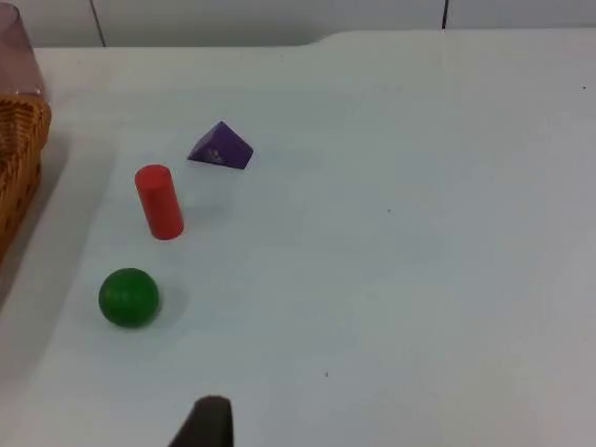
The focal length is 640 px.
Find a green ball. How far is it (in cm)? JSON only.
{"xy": [129, 293], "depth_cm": 46.6}
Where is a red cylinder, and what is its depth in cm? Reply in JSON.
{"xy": [154, 185], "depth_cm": 50.0}
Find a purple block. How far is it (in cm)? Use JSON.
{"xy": [220, 147], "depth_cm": 58.4}
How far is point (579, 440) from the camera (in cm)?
40.1
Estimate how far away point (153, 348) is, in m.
0.47
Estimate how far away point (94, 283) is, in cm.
52.0
